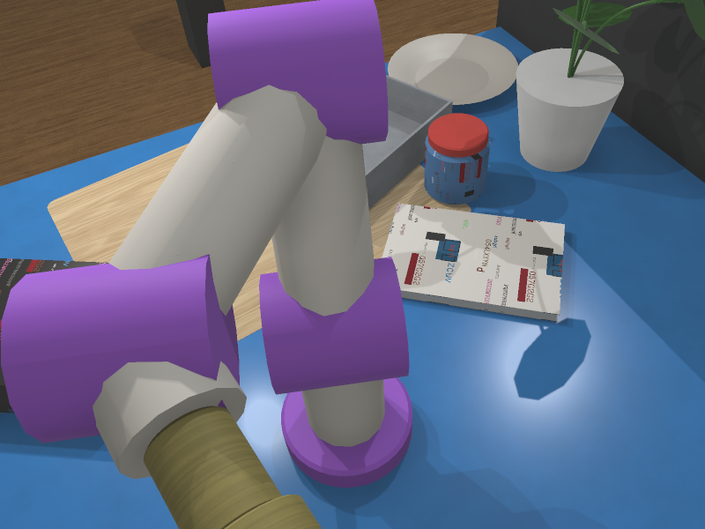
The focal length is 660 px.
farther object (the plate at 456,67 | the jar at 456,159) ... the plate
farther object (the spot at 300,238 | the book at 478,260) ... the book at 478,260
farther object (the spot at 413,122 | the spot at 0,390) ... the spot at 413,122
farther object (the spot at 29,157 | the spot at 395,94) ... the spot at 29,157
